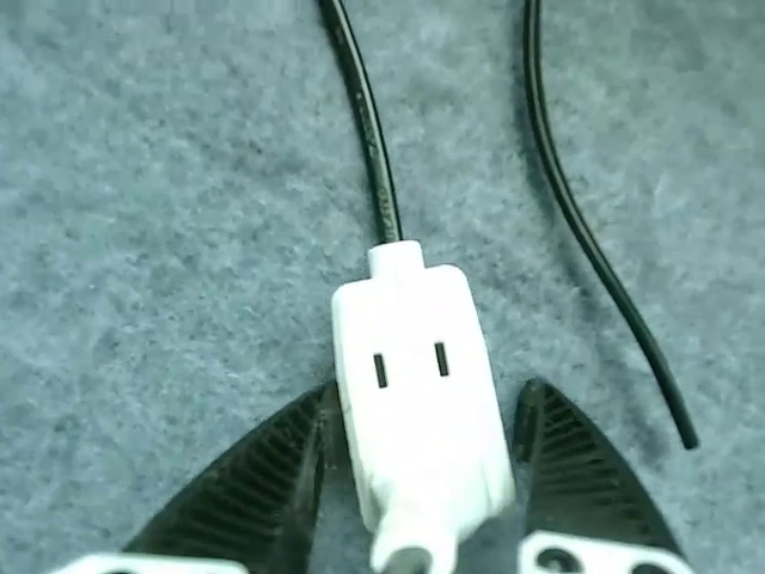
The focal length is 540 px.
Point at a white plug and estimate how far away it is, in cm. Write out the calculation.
Pixel: (415, 383)
Edges: (344, 422), (495, 393)
Span in pixels = √((495 − 344)² + (422 − 393)²) = 154 px
Physical span ≈ 2.9 cm
Distance from the camera = focal length × physical span / span in pixels = 540 × 2.9 / 154 = 10.2 cm
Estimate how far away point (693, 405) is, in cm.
12.3
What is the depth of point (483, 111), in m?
0.12
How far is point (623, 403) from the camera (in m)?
0.12
